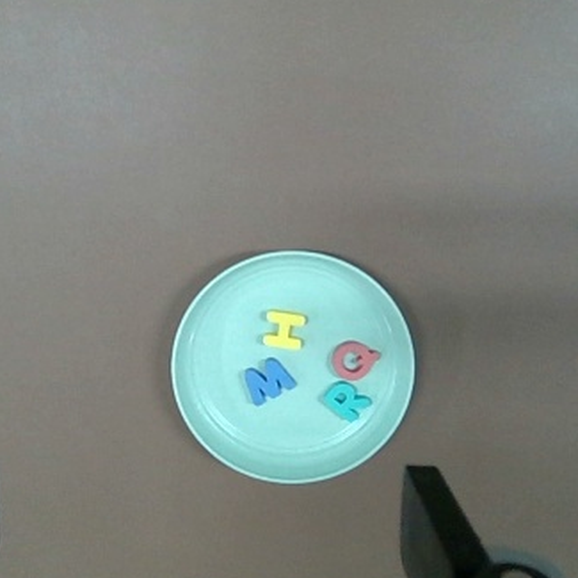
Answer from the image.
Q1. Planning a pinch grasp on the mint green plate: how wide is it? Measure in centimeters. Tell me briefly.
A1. 19.8 centimeters

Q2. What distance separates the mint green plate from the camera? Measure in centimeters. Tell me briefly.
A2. 59.4 centimeters.

